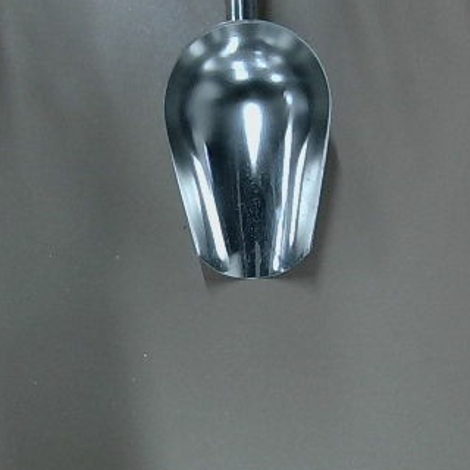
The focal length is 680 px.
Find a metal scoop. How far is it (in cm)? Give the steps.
Location: (248, 100)
Edges: (166, 96), (329, 96)
Span in the image = 329 - 166 = 163 px
Physical span ≈ 9.4 cm
Distance = focal length * physical span / span in the image = 680 * 9.4 / 163 = 39.2 cm
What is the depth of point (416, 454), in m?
0.403
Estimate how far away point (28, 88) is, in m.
0.443
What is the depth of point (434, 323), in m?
0.410
